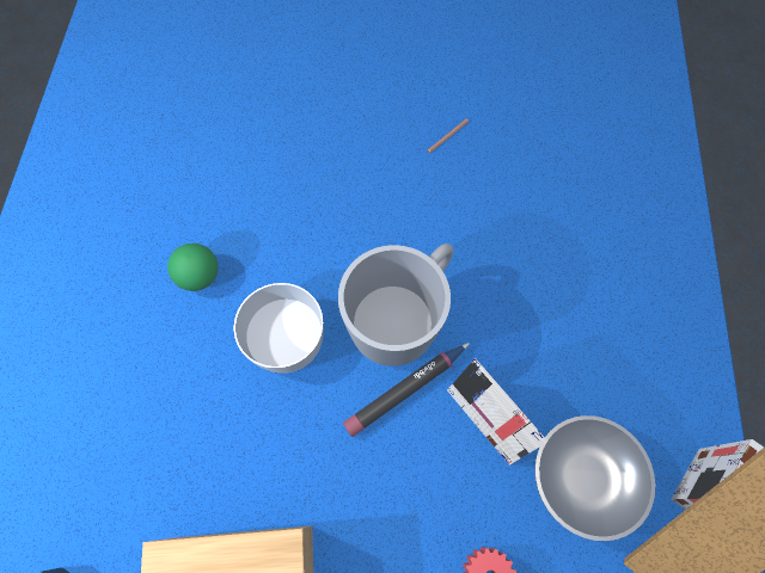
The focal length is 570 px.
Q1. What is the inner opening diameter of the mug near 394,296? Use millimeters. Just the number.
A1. 79

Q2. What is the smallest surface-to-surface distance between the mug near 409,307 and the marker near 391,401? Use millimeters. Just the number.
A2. 8

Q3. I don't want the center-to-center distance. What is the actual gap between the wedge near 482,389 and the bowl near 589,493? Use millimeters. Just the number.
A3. 4

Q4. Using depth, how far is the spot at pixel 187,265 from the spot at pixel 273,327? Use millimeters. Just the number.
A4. 90

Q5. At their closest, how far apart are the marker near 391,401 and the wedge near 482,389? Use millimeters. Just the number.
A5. 13

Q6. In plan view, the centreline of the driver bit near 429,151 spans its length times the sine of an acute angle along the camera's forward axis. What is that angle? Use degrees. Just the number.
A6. 43

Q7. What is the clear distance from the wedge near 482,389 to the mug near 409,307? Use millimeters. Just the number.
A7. 34

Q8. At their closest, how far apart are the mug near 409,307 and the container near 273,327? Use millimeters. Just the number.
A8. 18

